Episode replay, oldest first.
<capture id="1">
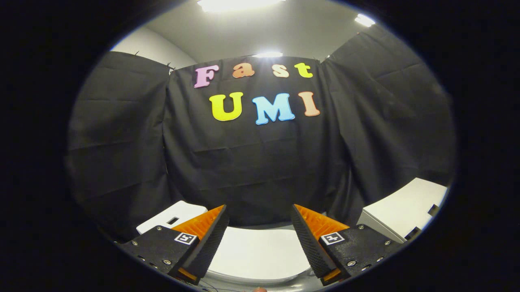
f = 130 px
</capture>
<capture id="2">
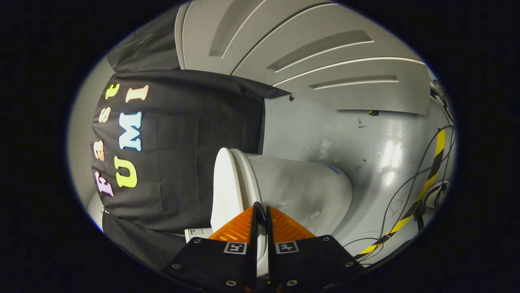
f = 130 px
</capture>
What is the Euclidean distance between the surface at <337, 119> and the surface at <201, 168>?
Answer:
Just about 100.9 cm.
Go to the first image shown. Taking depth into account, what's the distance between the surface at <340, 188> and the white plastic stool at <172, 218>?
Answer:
It comes to 131.8 cm.
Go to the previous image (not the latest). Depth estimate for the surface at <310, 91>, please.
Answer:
120.8 cm.
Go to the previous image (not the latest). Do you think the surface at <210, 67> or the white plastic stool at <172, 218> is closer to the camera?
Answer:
Should be the white plastic stool at <172, 218>.
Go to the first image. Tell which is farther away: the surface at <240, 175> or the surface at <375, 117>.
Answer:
The surface at <240, 175>, it's more distant.
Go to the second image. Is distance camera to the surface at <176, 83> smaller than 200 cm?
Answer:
Yes
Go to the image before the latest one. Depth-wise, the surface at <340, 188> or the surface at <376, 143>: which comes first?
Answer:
The surface at <376, 143> is closer.
